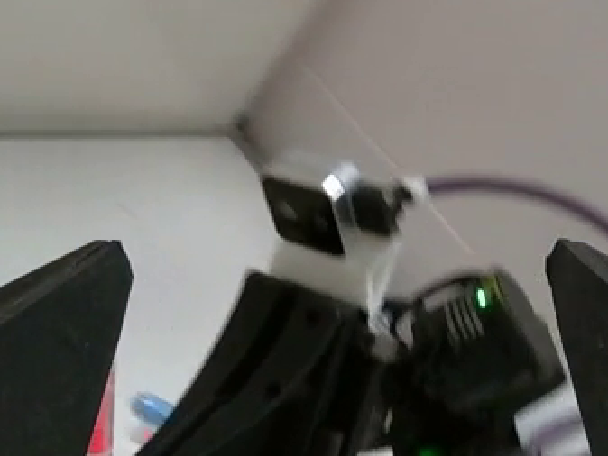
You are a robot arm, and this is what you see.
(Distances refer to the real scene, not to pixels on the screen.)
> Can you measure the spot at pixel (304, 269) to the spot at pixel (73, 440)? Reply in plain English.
It comes to 200mm.
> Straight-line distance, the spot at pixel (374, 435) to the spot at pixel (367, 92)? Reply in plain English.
Roughly 761mm.
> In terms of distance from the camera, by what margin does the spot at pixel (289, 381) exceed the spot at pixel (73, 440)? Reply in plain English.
The spot at pixel (289, 381) sits 156mm further back.
